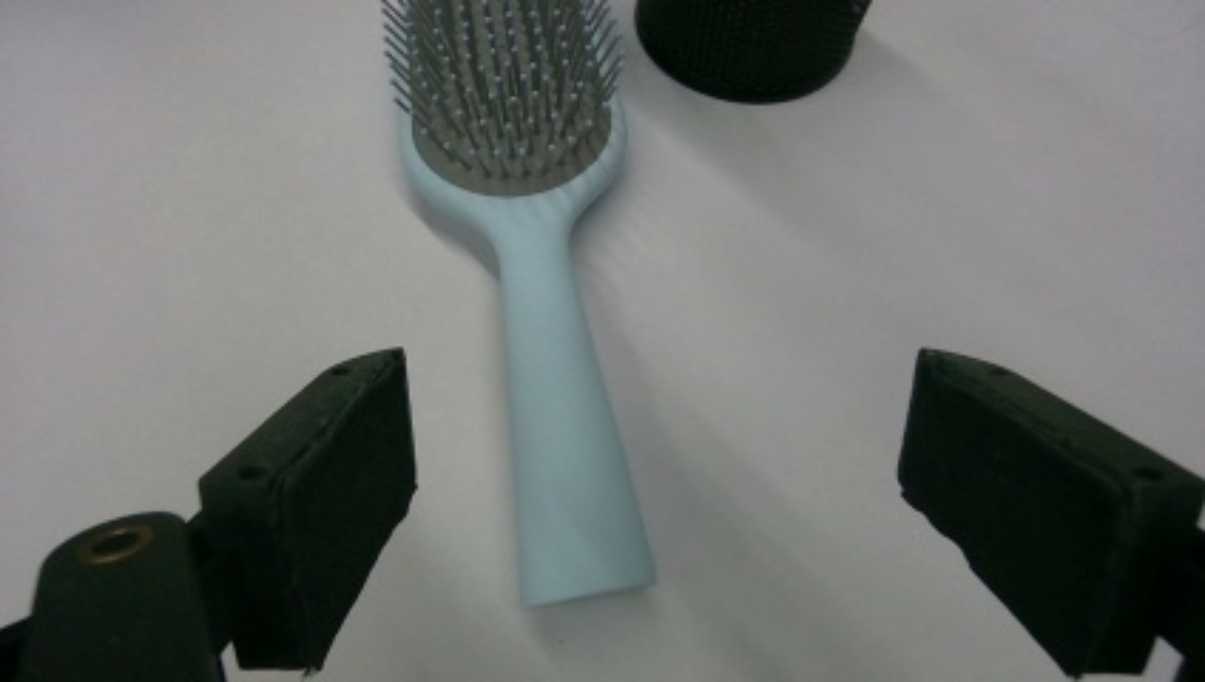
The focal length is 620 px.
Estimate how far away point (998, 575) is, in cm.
7.8
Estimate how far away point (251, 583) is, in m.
0.064
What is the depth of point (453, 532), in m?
0.157
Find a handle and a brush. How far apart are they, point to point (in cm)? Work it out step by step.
Handle: at (584, 544), depth: about 14.2 cm
Brush: at (504, 63), depth: about 17.2 cm
Difference in the image plane: about 12.6 cm
Depth difference = 17.2 - 14.2 = 3.0 cm
Straight-line distance = sqrt(difference in the image plane^2 + depth difference^2) = sqrt(12.6^2 + 3.0^2) = 13.0 cm
